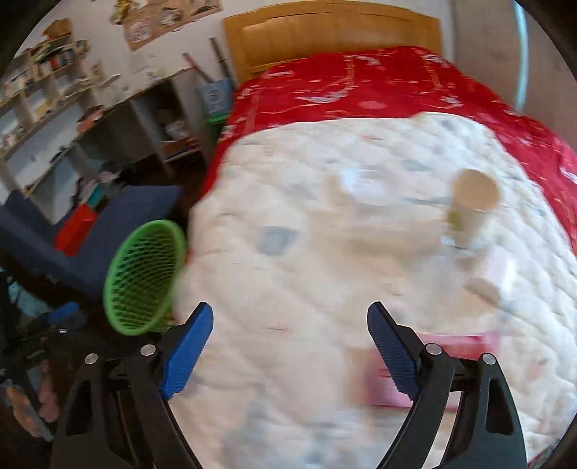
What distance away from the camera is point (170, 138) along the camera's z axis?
1.389m

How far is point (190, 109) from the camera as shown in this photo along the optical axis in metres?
1.219

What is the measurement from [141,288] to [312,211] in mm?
523

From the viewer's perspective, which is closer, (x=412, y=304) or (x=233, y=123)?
(x=412, y=304)

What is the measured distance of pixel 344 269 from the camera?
235 millimetres

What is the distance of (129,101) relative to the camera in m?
0.991

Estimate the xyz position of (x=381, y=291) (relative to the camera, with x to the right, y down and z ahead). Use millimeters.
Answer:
(98, 48, 214)

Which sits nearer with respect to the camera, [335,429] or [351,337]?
[335,429]

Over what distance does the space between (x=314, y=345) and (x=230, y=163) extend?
401 millimetres

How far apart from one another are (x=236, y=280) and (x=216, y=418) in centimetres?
14.7

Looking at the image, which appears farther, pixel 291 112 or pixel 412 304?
pixel 291 112

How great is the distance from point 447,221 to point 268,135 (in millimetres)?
413

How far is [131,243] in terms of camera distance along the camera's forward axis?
46.7 cm

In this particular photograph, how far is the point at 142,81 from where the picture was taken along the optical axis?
3.895ft

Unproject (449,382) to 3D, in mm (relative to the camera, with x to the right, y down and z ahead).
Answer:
(52, 45, 47)

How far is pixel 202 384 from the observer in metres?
0.175

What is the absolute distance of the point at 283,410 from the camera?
0.482ft
